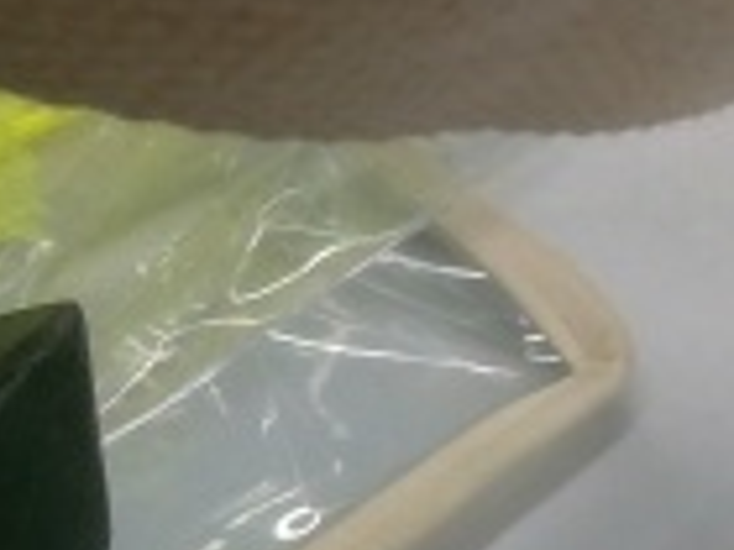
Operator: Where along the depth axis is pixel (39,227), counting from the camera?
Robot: I'd estimate 18.5 centimeters.
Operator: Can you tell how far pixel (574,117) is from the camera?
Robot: Around 7.2 centimeters.
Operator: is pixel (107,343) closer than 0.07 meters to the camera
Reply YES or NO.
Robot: NO
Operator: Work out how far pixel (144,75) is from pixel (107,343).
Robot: Roughly 12.2 centimeters in a straight line.
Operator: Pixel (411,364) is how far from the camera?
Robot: About 17.0 centimeters from the camera.
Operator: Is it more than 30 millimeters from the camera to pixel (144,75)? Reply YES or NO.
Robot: YES
